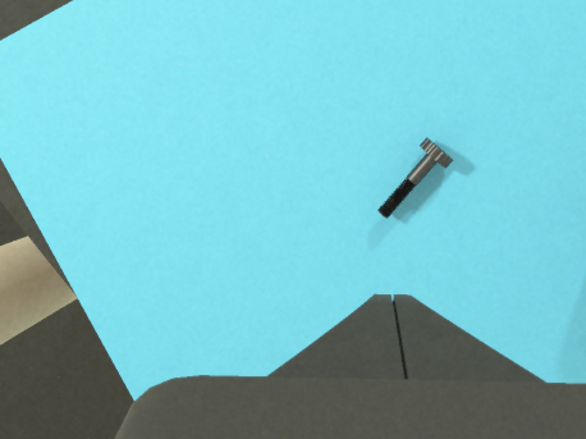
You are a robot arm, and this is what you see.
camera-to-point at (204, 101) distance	249 mm
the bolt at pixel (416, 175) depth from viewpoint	227 mm
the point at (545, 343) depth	241 mm
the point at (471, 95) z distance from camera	226 mm
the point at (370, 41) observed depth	230 mm
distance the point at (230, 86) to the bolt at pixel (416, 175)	87 mm
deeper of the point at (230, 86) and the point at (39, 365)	the point at (39, 365)
